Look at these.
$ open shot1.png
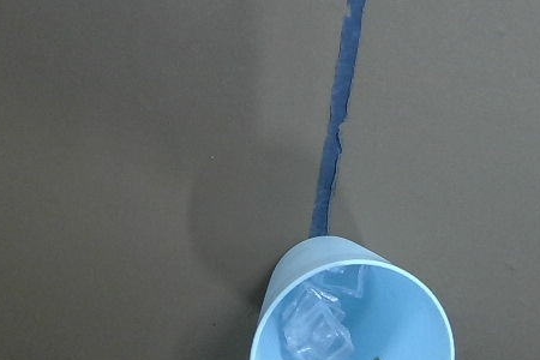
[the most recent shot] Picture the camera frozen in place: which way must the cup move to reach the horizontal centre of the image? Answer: left
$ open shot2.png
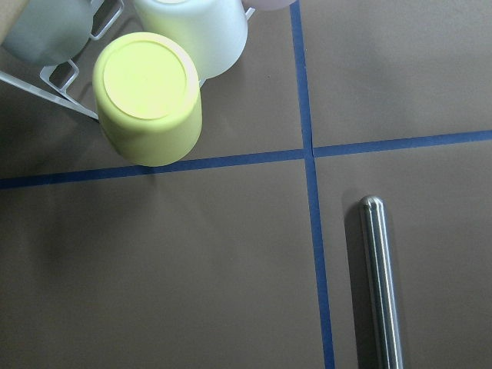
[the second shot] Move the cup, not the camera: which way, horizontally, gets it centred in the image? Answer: right
